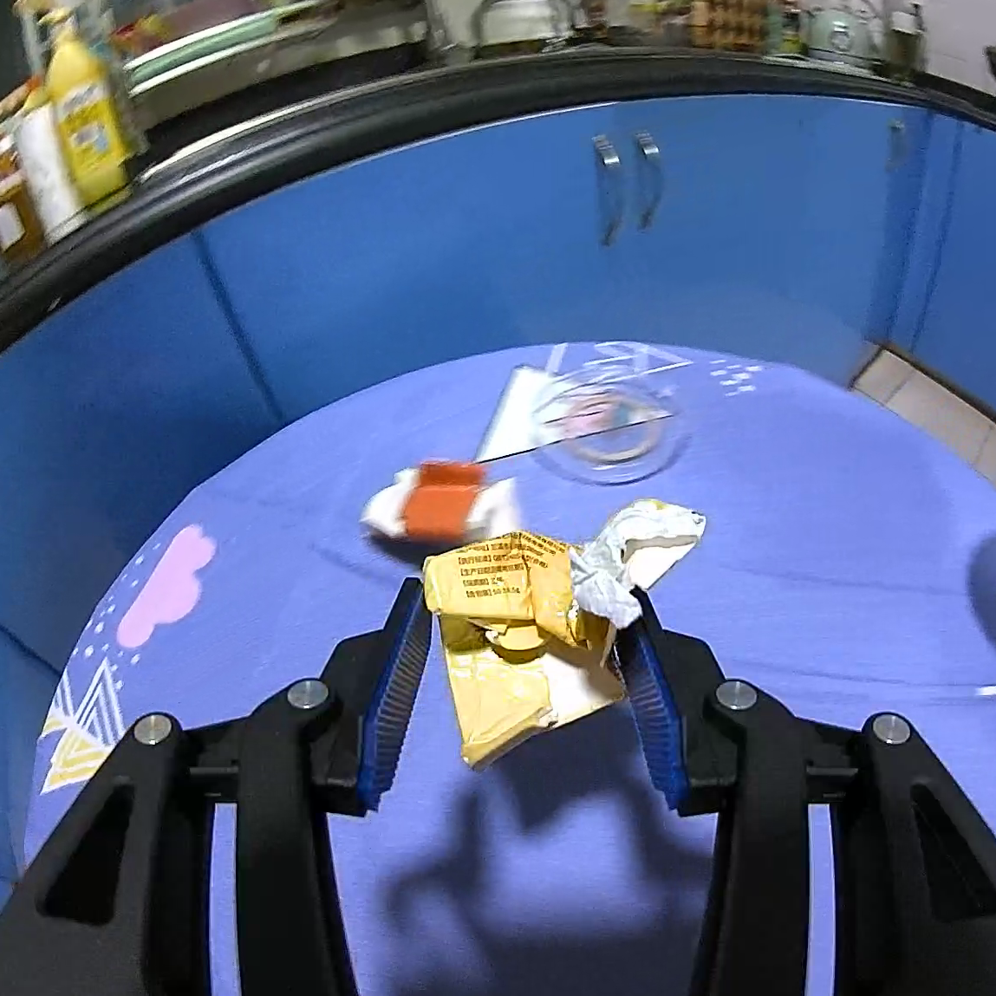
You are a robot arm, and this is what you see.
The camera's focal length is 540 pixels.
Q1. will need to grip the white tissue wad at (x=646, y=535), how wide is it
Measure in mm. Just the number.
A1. 14

